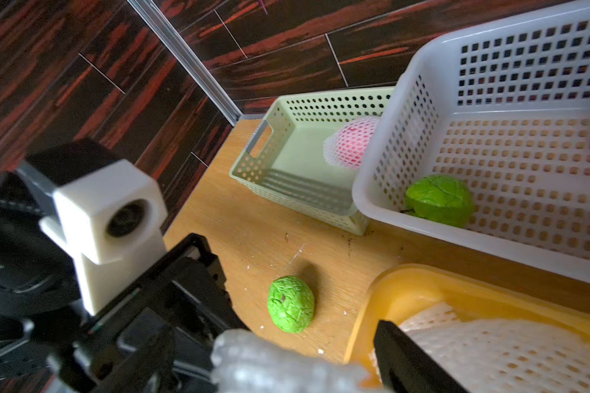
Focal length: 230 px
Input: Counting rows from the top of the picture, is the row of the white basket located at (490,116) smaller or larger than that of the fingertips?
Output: smaller
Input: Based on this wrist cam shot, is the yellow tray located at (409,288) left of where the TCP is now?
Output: no
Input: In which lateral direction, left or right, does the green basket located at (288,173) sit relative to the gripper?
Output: right
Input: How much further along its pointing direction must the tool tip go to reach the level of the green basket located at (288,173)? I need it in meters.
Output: 0.414 m
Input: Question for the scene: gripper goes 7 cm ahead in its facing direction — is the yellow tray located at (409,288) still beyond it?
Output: yes
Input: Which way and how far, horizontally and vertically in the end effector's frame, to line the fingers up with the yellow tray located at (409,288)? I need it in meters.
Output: right by 0.157 m and down by 0.110 m
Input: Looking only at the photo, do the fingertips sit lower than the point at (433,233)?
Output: yes
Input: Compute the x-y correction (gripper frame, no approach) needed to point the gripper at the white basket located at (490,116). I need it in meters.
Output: right by 0.304 m and up by 0.046 m
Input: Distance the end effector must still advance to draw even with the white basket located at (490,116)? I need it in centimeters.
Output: 27.9 cm
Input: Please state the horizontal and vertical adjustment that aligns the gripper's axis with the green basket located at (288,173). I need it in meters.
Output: right by 0.035 m and down by 0.081 m
